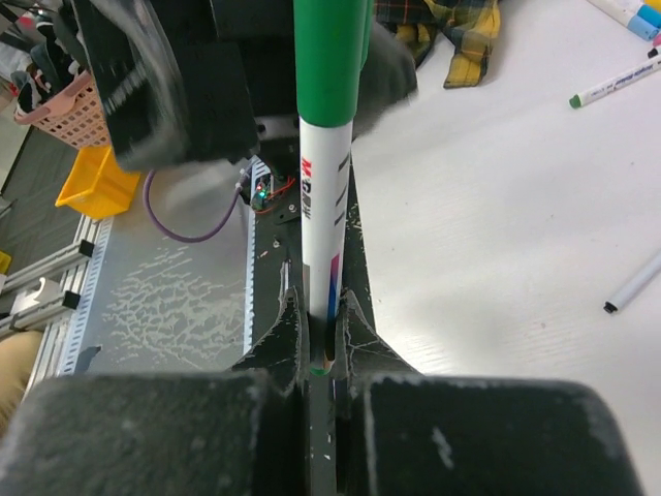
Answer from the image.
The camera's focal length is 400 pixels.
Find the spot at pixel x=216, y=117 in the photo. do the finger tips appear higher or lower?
lower

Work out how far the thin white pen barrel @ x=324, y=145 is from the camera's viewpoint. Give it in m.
0.077 m

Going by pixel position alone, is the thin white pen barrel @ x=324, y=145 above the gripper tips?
yes

